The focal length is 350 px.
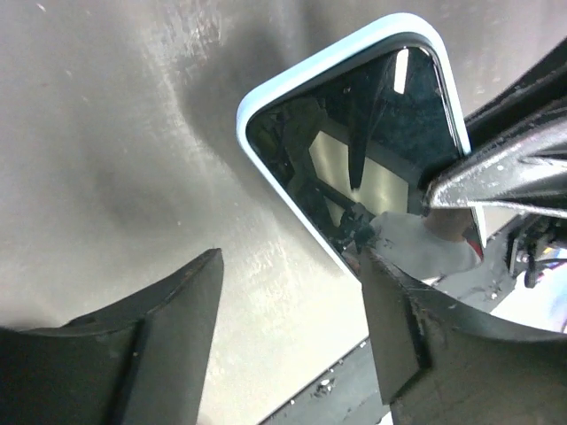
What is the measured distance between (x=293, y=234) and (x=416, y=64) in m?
0.111

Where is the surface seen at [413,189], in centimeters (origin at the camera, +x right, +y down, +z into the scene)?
(5.3, -1.0, 14.6)

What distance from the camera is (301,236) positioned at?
0.198 m

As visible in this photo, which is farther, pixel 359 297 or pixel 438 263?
pixel 359 297

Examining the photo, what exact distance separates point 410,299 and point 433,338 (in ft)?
0.059

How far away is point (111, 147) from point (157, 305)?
0.071m

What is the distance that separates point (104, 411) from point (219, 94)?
0.118 m

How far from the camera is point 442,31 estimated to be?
20.4 centimetres

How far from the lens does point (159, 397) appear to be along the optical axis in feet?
0.266

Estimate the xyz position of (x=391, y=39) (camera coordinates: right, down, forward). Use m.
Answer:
(0.031, -0.052, 0.103)

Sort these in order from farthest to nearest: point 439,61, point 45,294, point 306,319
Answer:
1. point 306,319
2. point 45,294
3. point 439,61

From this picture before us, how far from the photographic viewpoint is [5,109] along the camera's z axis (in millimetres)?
108

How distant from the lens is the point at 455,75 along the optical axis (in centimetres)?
22.4

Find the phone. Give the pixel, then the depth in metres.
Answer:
(354, 133), 0.125 metres

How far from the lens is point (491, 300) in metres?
0.384

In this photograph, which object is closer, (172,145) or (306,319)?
(172,145)

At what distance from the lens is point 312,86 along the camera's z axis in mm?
111

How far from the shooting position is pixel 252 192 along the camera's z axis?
0.169 metres
